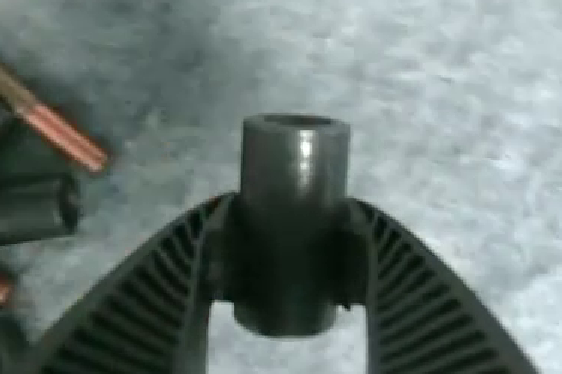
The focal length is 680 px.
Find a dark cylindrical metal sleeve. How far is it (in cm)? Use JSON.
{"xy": [291, 201], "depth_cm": 11.1}
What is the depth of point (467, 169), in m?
0.20
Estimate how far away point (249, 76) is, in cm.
20.7
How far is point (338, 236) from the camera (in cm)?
11.6
